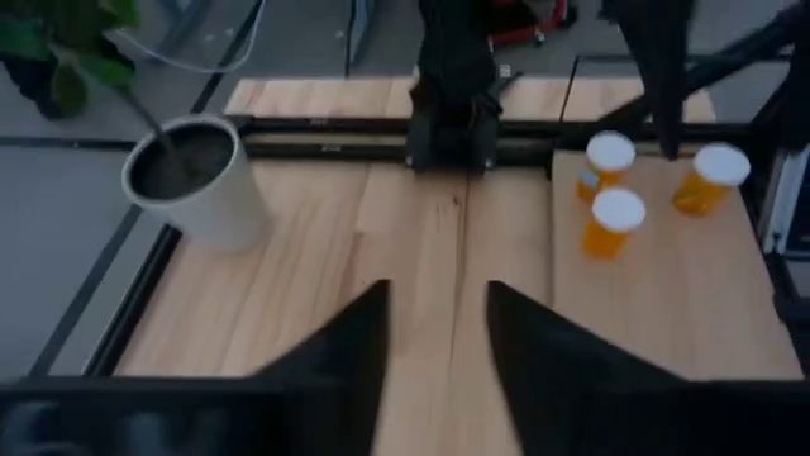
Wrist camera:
Quick check: width of the white cap at (620, 210)? No need to be exact. Tell me briefly.
Answer: It's about 5 centimetres across.
So how far is the white cap at (620, 210) from the white pot at (218, 214)? No need to be exact. Tell me briefly.
Answer: Around 42 centimetres, point to point.
